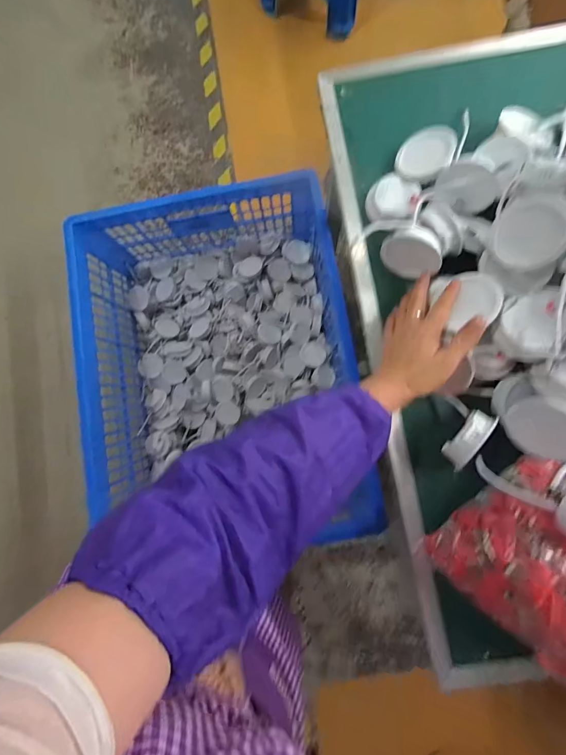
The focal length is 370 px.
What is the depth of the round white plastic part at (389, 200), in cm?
48.2
